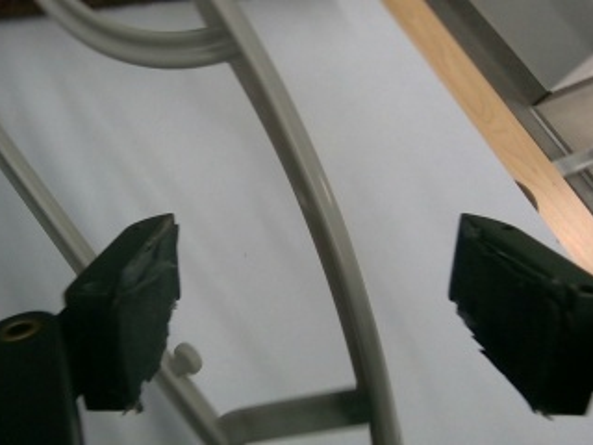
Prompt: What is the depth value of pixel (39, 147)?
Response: approximately 26.9 cm

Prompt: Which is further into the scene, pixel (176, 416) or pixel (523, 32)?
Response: pixel (523, 32)

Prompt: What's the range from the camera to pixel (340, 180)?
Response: approximately 33.5 cm

